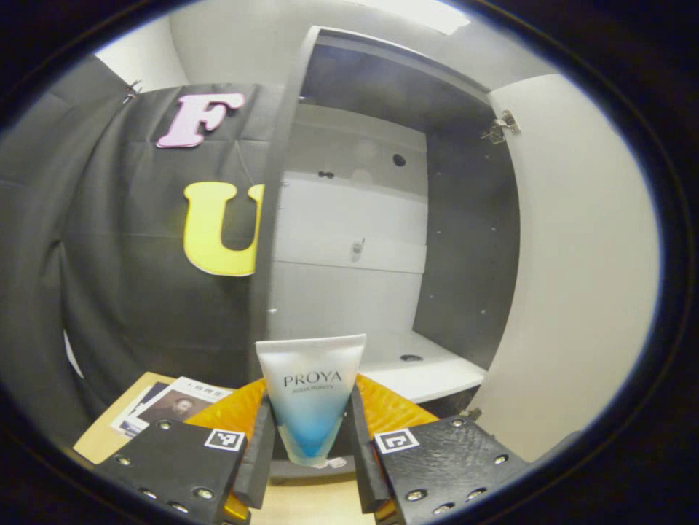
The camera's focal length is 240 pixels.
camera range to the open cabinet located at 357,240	21 inches
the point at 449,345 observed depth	17 inches
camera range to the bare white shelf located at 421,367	14 inches
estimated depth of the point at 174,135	21 inches
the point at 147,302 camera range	20 inches
